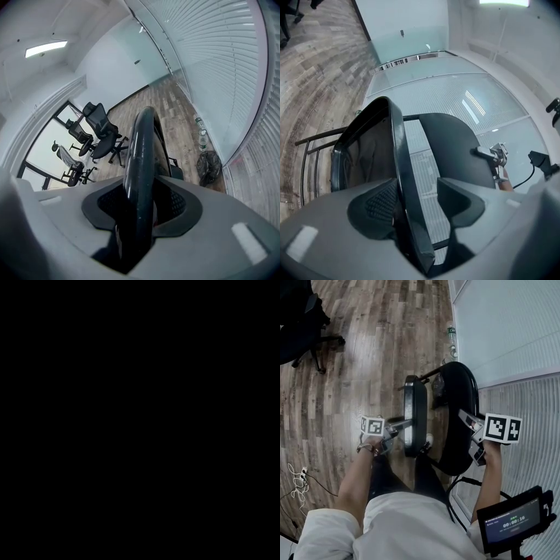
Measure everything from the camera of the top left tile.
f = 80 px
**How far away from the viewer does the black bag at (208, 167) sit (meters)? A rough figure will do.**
0.62

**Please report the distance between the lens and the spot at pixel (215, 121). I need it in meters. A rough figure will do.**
0.62

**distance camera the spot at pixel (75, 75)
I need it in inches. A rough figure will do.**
98

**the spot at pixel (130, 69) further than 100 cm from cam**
Yes.

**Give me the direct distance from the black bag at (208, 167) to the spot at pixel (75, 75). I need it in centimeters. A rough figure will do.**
506

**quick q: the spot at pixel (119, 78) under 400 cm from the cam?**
Yes.

